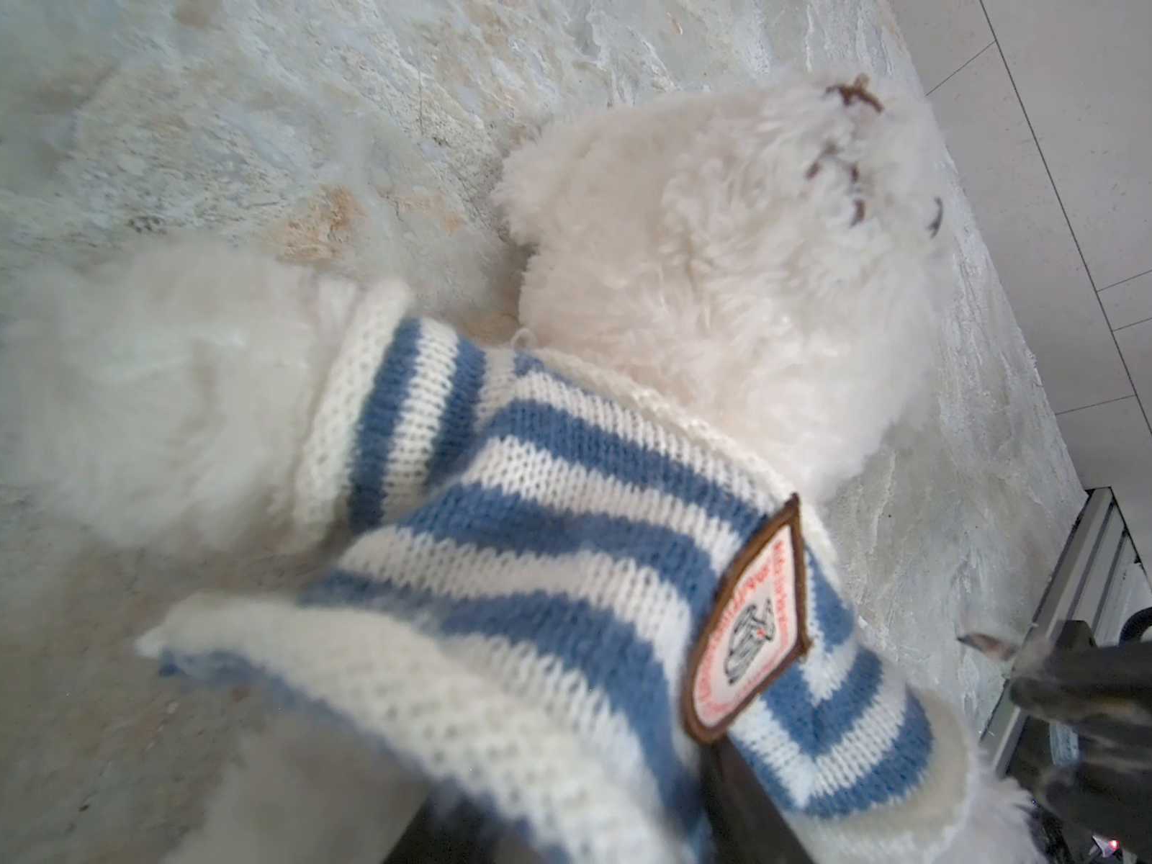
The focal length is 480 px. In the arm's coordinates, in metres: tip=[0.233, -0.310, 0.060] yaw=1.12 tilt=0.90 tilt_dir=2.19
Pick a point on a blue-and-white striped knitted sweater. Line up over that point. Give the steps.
Blue-and-white striped knitted sweater: at (525, 524)
Going straight down, the gripper lands at: (491, 700)
Gap right in the picture ≈ -0.024 m (measured parallel to the ground, though from here the point appears right of the landing spot)
Gap up in the picture ≈ 0.034 m
Picture right, in the arm's axes = (cos(yaw), sin(yaw)) = (cos(1.12), sin(1.12)) = (0.436, 0.900)
Picture up, in the arm's axes = (-sin(yaw), cos(yaw)) = (-0.900, 0.436)
Move = gap right * picture right + gap up * picture up = -0.024 * (0.436, 0.900) + 0.034 * (-0.900, 0.436) = (-0.041, -0.007) m
Target = tip + move = (0.233, -0.310) + (-0.041, -0.007) = (0.192, -0.317) m
Distance to move = sqrt((-0.041)^2 + (-0.007)^2) = 0.042 m
Lined up already (within 0.02 m)? 0.042 >= 0.02, so no
